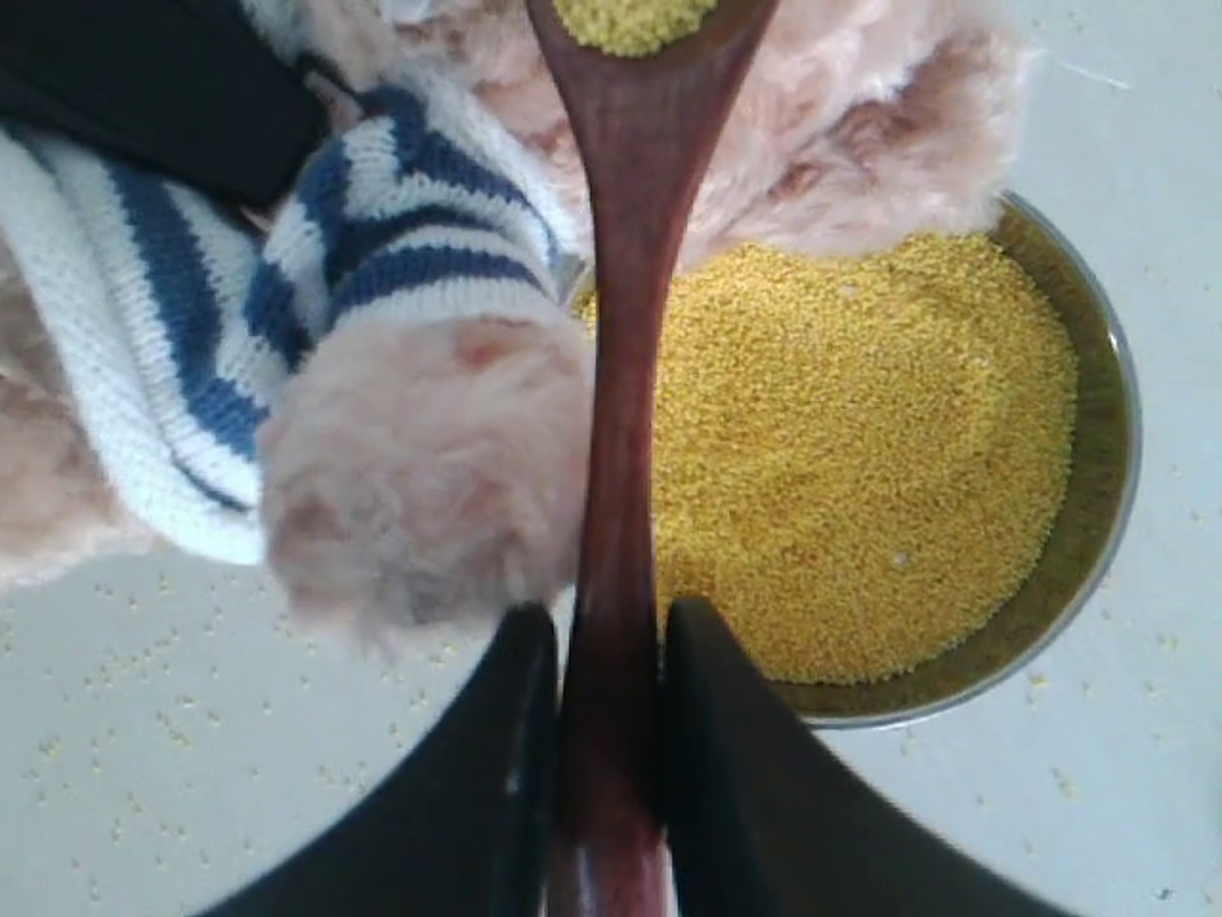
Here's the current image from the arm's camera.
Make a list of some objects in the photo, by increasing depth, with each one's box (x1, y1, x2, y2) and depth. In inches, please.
- pink plush toy: [0, 0, 1031, 632]; 4.4 in
- black plastic part: [0, 0, 327, 208]; 5.8 in
- metal bowl: [773, 195, 1142, 728]; 8.7 in
- yellow millet grain: [653, 237, 1077, 684]; 9.5 in

